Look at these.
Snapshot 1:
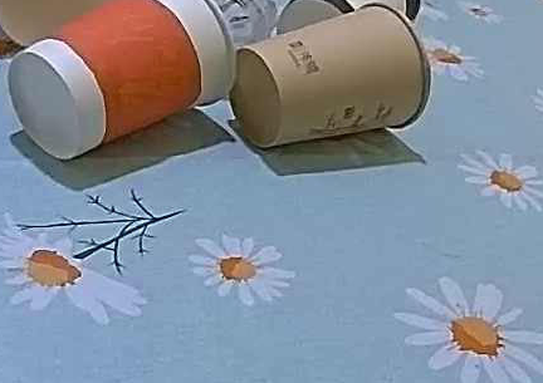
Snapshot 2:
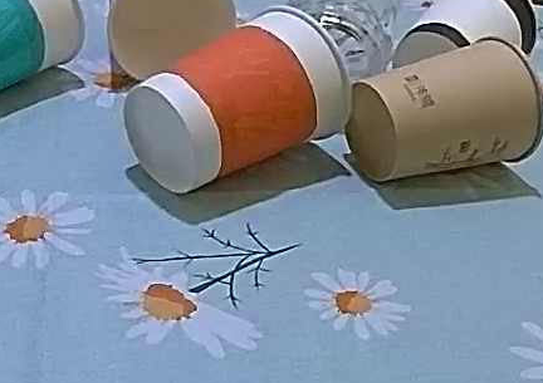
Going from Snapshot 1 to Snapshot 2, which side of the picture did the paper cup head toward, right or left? right
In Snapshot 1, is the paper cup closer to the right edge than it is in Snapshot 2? no
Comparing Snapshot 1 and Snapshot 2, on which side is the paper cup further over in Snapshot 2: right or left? right
